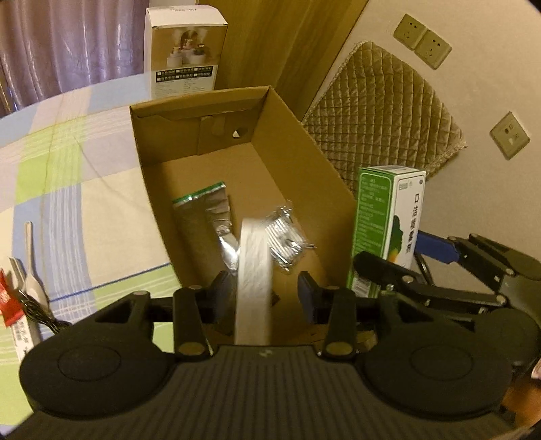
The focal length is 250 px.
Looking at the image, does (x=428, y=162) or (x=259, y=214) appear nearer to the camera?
(x=259, y=214)

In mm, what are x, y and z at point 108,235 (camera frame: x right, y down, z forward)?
(-224, 27, 308)

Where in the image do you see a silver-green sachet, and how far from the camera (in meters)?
(206, 210), 0.315 meters

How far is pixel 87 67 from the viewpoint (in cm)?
93.9

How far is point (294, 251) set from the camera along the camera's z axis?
36.1 cm

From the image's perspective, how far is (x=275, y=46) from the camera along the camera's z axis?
23.08 inches

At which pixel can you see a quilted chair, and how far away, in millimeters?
(382, 108), 595 millimeters

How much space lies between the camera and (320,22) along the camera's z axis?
0.557 meters

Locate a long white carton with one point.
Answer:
(254, 270)

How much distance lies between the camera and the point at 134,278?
0.295 m

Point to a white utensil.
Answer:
[30, 276]

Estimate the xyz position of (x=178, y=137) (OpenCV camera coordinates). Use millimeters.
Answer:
(-132, -119, 352)

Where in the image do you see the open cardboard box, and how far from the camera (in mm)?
(304, 162), 344 mm

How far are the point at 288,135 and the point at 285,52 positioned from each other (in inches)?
17.62

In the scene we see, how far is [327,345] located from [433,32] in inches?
29.48

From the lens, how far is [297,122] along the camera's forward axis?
328 mm

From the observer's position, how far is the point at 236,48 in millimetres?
545

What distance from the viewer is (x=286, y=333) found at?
31.9 cm

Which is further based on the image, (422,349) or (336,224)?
(336,224)

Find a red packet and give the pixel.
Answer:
[8, 301]

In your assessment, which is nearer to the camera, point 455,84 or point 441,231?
point 455,84

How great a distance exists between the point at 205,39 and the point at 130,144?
22.5 centimetres

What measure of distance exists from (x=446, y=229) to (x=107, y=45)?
1677 mm
